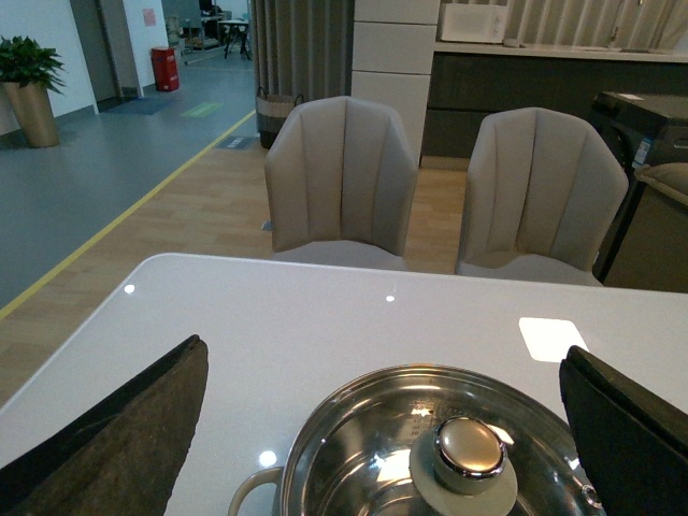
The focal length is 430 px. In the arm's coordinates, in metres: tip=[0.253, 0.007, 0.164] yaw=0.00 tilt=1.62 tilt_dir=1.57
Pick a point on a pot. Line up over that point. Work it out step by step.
Pot: at (324, 441)
Spot straight below the gripper: below the image
Error right in the image ≈ -0.017 m
Error up in the image ≈ 0.156 m
Image right, in the arm's axes = (cos(yaw), sin(yaw)) = (cos(0.00), sin(0.00)) = (1.000, 0.000)
Image up, in the arm's axes = (-sin(yaw), cos(yaw)) = (0.000, 1.000)
Move = error right × image right + error up × image up = -0.017 × (1.000, 0.000) + 0.156 × (0.000, 1.000) = (-0.017, 0.156) m
New position = tip + move = (0.253, 0.007) + (-0.017, 0.156) = (0.236, 0.163) m
Distance to move = √((-0.017)² + 0.156²) = 0.157 m
Lined up before the move (within 0.02 m)? 0.157 ≥ 0.02, so no
